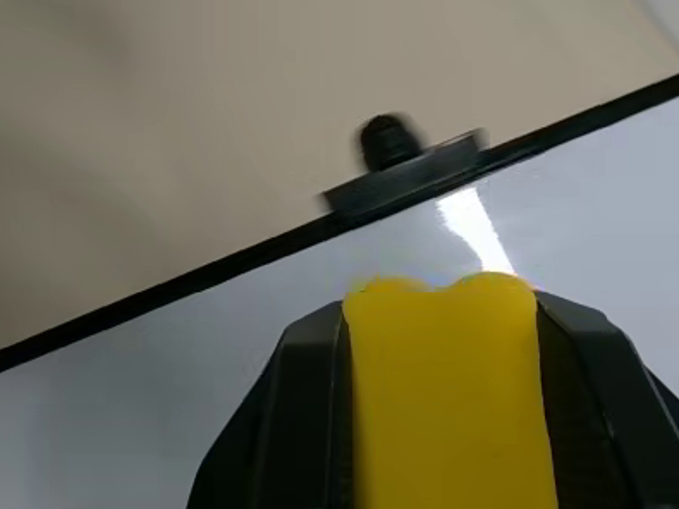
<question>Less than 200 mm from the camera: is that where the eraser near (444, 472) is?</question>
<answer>Yes.</answer>
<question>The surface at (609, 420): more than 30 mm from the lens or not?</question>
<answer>Yes.</answer>
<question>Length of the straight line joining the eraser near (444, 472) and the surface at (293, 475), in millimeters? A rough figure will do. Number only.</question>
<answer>26</answer>
